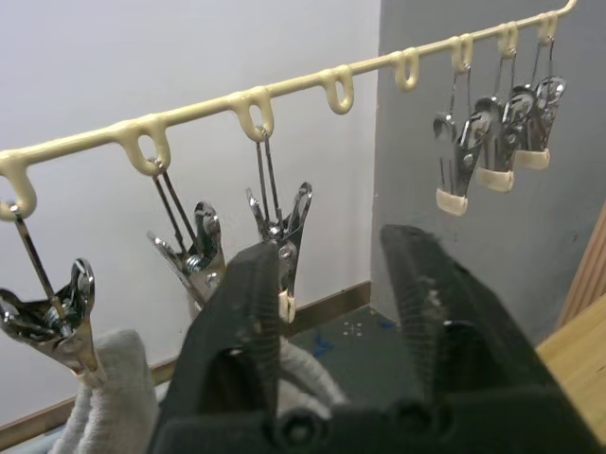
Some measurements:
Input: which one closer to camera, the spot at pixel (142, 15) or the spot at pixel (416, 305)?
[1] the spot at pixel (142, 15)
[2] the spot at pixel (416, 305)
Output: 2
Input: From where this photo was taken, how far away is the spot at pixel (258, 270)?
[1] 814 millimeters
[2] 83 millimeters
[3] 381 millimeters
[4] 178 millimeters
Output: 2
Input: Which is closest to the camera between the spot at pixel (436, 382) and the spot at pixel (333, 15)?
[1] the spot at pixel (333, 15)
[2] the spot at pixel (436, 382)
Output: 2
